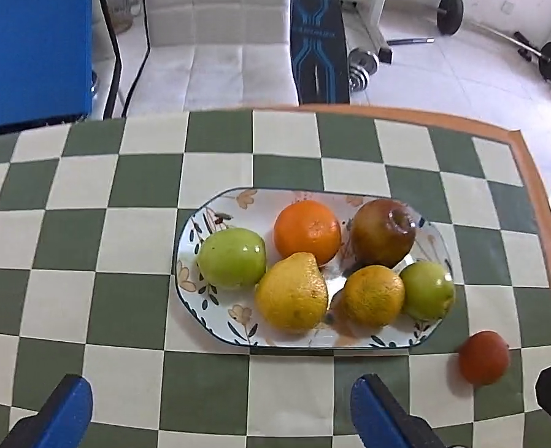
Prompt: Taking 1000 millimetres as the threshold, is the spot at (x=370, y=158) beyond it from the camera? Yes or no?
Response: no

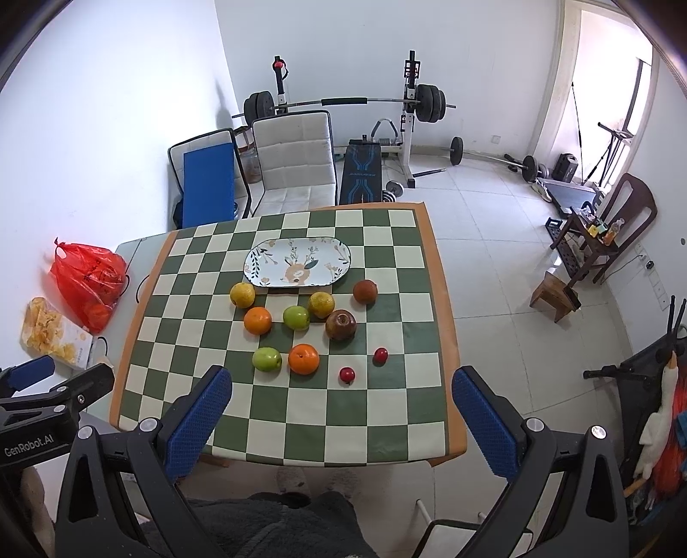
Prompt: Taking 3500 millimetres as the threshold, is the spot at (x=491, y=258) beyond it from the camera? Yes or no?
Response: no

